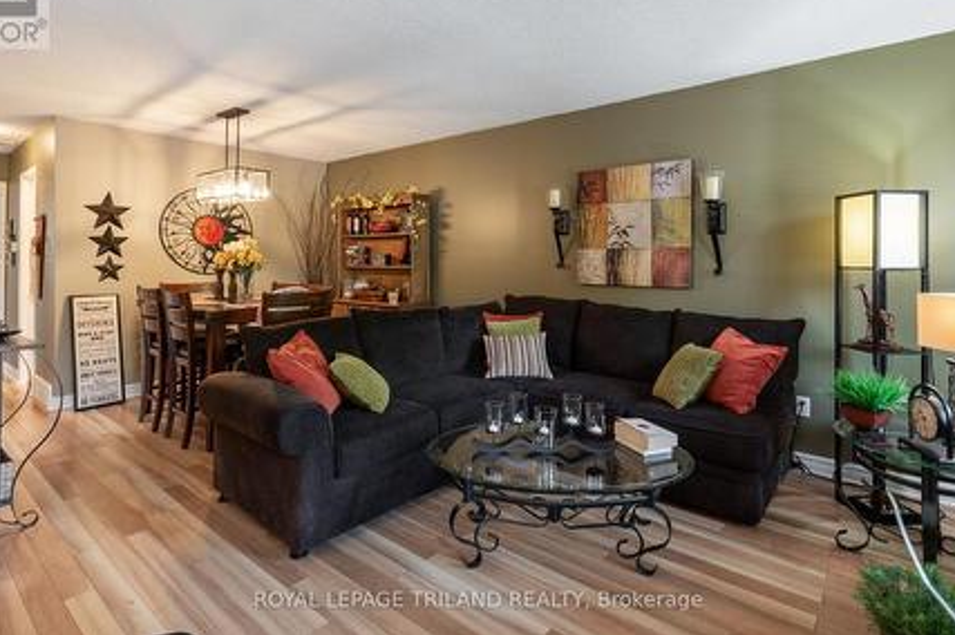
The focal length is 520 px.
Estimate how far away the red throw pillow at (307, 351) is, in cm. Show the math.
Edge pixels: (292, 336), (328, 372)
Physical span ≈ 27.9 cm
Span in the image = √((328 - 292)² + (372 - 336)²) = 51 px
Distance = focal length × physical span / span in the image = 520 × 27.9 / 51 = 284.5 cm
